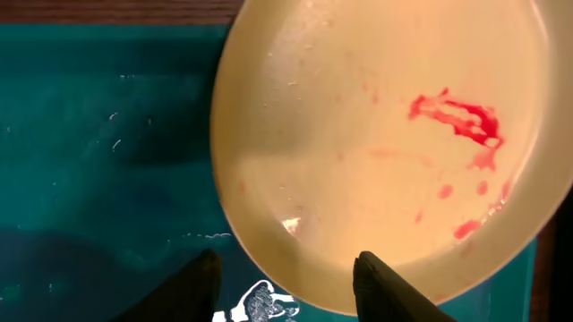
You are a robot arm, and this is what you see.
After going 30 mm forward, am I still short of the smeared yellow-green plate located at column 376, row 134? Yes or no?
Answer:
Yes.
Quick one: is the smeared yellow-green plate located at column 376, row 134 leftward of the tool tip? Yes or no?
Answer:
No.
